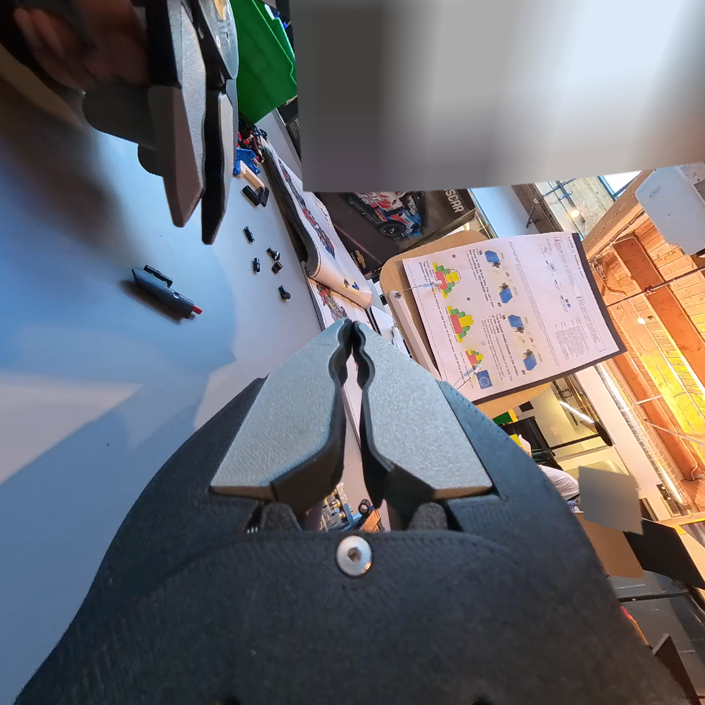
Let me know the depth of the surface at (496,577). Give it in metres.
Around 0.047 metres.

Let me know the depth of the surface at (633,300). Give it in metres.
Around 4.974 metres.

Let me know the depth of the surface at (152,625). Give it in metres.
Around 0.042 metres.

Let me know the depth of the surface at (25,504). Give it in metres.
Around 0.104 metres.

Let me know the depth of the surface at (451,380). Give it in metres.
Around 0.522 metres.

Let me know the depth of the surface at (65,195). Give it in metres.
Around 0.164 metres.

